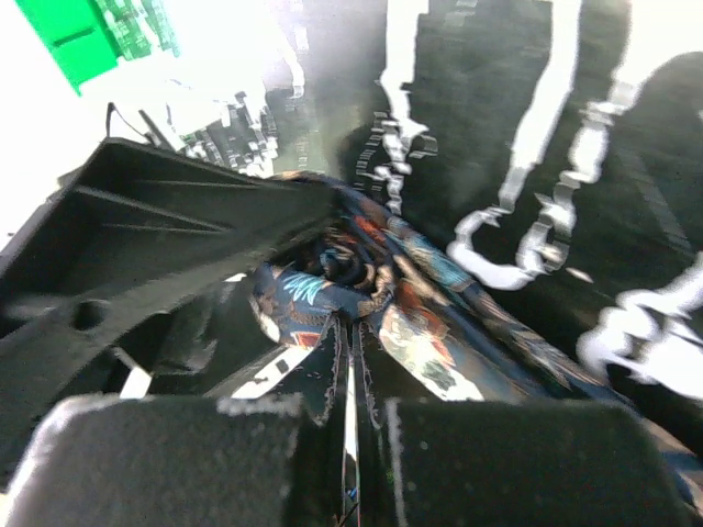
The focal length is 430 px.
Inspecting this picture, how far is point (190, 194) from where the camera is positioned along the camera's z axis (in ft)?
0.476

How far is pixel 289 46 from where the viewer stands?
0.131m

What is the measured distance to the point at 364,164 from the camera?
0.133 meters

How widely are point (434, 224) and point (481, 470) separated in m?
0.092

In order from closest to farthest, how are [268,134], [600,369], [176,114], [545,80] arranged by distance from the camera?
[545,80], [600,369], [268,134], [176,114]

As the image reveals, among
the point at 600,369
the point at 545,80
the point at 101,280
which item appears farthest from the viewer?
the point at 101,280

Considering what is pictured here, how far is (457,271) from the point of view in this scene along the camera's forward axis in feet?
0.390

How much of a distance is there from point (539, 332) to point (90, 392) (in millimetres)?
147

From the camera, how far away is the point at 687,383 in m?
0.076

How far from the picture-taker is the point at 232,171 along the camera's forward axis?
147mm

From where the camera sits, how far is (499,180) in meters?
0.088

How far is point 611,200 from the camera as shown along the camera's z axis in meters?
0.069

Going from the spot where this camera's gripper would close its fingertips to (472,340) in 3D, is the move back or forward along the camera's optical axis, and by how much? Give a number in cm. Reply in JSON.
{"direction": "back", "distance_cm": 3.0}

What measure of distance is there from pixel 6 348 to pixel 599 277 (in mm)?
129

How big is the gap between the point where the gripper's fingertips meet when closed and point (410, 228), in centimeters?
4.1

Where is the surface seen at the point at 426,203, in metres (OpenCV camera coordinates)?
(0.019, -0.017, 0.115)

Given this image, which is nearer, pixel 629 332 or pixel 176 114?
pixel 629 332

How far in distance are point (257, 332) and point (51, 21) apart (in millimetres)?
428

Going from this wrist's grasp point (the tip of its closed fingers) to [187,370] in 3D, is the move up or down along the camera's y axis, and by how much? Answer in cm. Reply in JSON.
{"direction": "down", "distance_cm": 2.2}

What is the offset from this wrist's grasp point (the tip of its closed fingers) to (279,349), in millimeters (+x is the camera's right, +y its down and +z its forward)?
(-28, 12, 19)

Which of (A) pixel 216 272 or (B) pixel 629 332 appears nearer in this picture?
(B) pixel 629 332

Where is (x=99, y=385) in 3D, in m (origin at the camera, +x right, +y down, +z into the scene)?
(-0.092, 0.042, 0.153)

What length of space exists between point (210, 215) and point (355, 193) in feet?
0.156

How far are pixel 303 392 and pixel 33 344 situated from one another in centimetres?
7.0

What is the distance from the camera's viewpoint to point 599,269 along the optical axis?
0.258 ft

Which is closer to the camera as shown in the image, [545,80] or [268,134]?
[545,80]

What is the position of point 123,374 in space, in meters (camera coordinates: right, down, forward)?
(-0.091, 0.042, 0.168)
